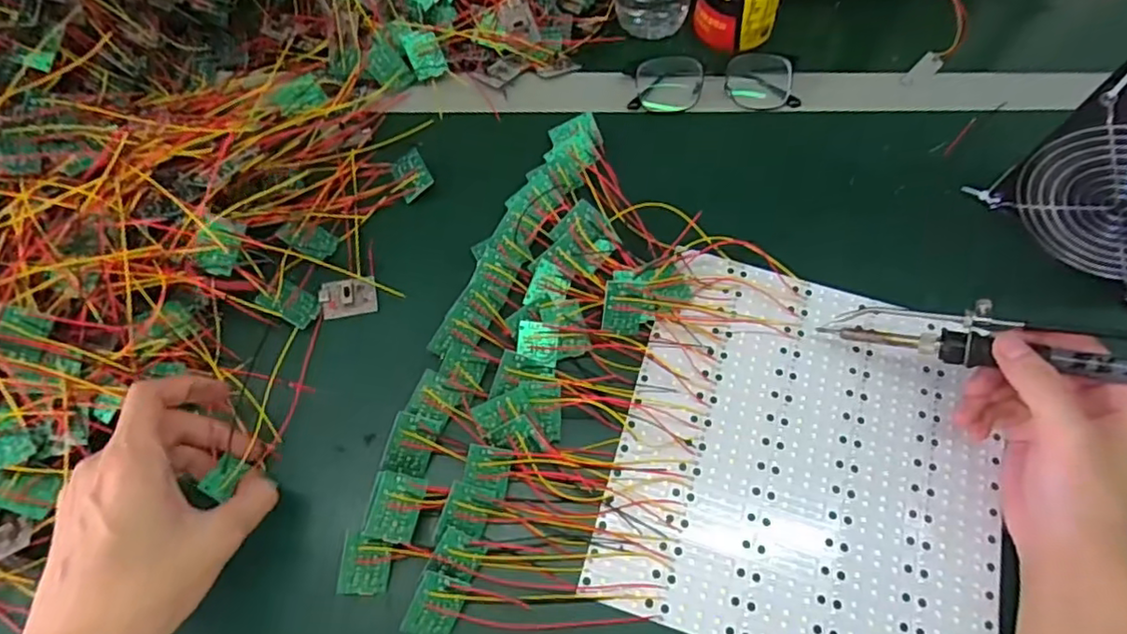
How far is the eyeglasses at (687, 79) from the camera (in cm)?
50.7
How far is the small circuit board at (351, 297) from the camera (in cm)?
42.7
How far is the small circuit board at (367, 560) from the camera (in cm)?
35.1
